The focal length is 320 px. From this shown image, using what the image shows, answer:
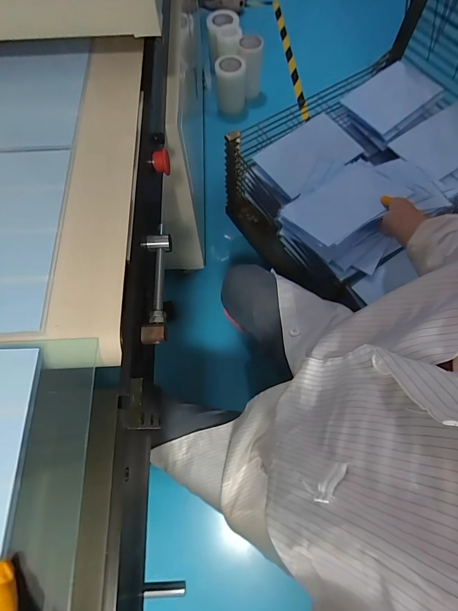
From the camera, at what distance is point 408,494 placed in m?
0.179

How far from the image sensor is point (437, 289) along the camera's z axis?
276 millimetres

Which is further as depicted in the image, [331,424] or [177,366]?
[177,366]

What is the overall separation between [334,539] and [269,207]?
2.903 ft

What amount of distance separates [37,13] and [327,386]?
2.005ft

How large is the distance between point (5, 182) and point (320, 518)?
526 mm

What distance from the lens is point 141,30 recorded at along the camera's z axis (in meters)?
0.468

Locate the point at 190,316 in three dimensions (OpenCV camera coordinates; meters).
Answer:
(-0.148, 0.041, 1.221)

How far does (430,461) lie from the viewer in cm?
17.9

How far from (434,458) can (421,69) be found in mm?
1309

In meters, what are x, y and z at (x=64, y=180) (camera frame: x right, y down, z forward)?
(-0.223, -0.170, 0.436)

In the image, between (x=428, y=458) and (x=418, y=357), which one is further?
(x=418, y=357)

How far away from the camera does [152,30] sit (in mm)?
469

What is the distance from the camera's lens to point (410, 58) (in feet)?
3.473

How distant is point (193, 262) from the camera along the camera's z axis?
1.124 meters

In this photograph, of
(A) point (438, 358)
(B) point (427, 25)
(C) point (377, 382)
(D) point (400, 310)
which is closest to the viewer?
(A) point (438, 358)

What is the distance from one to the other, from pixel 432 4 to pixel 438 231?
2.825 feet

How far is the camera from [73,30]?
0.460m

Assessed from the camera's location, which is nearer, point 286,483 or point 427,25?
point 286,483

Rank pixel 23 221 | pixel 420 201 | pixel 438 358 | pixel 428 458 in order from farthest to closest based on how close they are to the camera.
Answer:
pixel 420 201 > pixel 23 221 > pixel 438 358 > pixel 428 458

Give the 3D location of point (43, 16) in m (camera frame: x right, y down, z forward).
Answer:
(-0.257, -0.399, 0.443)

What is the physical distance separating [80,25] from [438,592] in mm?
678

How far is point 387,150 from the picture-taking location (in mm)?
974
